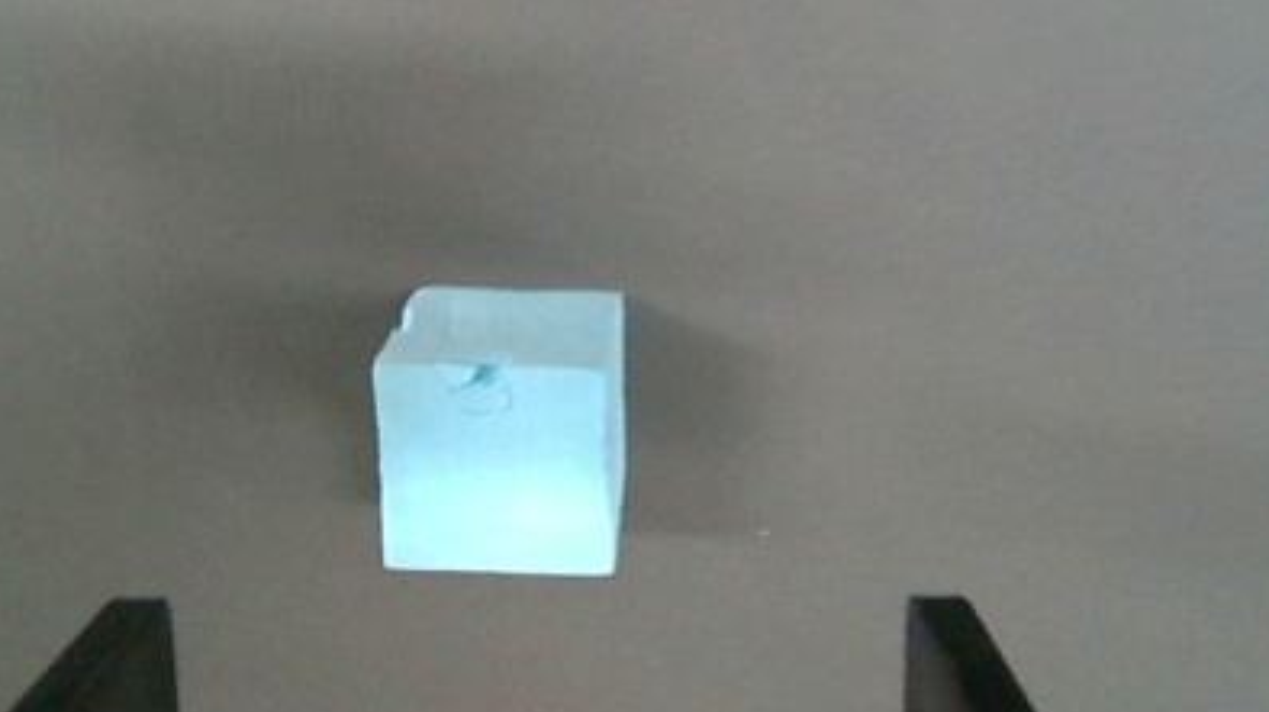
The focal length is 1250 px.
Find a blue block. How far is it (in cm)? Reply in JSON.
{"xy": [500, 426], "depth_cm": 31.4}
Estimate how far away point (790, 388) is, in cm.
37.0
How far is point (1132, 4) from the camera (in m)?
0.34
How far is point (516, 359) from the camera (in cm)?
31.4
